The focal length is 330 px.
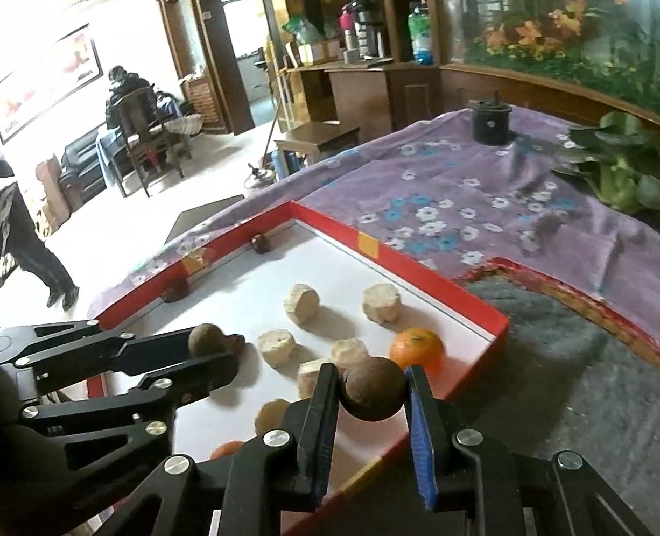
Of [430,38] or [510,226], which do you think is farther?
[430,38]

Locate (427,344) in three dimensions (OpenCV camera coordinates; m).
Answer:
(0.055, 0.043, 0.179)

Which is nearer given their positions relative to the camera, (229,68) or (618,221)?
(618,221)

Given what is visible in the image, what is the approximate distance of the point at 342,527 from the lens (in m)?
0.135

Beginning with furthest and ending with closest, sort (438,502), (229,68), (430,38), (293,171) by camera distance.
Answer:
(229,68) → (293,171) → (430,38) → (438,502)

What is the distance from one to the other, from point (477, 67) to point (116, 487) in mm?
1533

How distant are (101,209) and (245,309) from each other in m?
3.708

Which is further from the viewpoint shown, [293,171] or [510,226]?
[293,171]

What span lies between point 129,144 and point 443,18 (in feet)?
8.756

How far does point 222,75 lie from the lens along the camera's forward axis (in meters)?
3.098

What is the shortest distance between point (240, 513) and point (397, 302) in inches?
7.33

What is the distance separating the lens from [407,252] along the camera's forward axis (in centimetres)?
29.7

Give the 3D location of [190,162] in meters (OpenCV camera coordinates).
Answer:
(-1.488, -1.126, 3.181)

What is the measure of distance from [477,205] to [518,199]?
0.173ft

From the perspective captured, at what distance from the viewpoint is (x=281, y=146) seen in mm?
1585

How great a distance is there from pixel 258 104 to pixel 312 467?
4.356 m

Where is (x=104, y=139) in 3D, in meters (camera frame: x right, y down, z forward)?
(-2.346, -1.347, 2.643)

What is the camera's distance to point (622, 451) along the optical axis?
11.7cm

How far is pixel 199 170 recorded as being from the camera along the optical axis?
286.4 centimetres

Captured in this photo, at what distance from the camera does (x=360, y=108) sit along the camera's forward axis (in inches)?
61.52

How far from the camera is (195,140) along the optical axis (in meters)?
3.792

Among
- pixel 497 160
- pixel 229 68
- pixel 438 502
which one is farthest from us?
pixel 229 68

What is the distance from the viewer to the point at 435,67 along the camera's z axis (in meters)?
1.225
